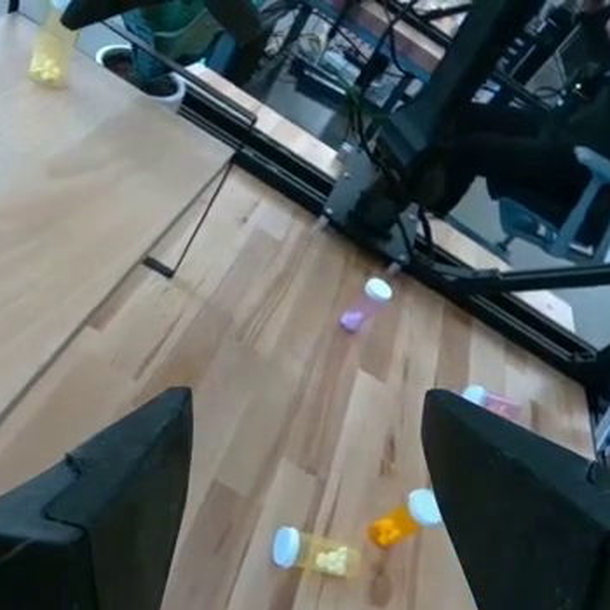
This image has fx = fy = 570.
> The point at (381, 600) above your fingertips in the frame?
no
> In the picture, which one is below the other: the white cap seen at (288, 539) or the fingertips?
the white cap seen at (288, 539)
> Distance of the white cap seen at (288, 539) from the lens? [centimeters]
about 40.6 centimetres
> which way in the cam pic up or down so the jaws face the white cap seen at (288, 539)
down
